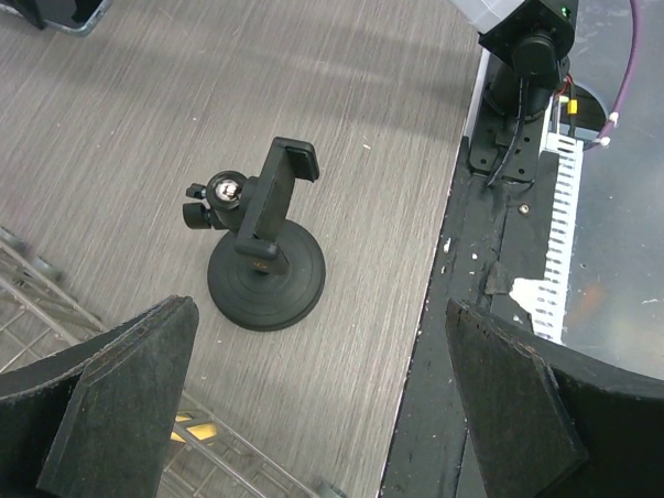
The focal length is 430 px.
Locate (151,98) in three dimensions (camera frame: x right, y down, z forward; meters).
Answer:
(-0.206, -0.171, 0.490)

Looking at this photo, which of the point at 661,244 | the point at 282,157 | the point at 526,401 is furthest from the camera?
the point at 661,244

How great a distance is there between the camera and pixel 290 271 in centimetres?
40.3

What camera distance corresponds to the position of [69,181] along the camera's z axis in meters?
0.454

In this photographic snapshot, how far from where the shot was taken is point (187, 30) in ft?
1.720

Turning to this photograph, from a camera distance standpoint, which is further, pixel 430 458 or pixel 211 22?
pixel 211 22

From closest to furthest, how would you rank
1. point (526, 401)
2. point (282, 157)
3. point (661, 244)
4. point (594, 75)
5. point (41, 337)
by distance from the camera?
1. point (526, 401)
2. point (282, 157)
3. point (41, 337)
4. point (661, 244)
5. point (594, 75)

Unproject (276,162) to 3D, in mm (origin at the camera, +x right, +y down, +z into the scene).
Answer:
(-30, -48, 239)

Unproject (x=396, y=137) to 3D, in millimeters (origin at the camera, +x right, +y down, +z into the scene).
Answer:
(71, -122, 473)

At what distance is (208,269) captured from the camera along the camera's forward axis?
1.343 ft

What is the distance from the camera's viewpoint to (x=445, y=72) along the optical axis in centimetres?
50.3

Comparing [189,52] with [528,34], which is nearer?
[528,34]

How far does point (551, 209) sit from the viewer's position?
17.37 inches

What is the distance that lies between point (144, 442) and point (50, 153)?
1.536ft

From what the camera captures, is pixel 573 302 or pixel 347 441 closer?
pixel 347 441

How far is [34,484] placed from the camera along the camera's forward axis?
0.221ft

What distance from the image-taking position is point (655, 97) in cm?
48.8

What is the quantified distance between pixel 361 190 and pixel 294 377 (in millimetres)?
198

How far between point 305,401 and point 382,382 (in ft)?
0.231

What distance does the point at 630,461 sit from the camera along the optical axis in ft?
0.201

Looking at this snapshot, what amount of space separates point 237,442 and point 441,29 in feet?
1.669

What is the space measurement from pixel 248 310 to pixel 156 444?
10.97 inches

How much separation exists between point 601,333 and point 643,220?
131 mm
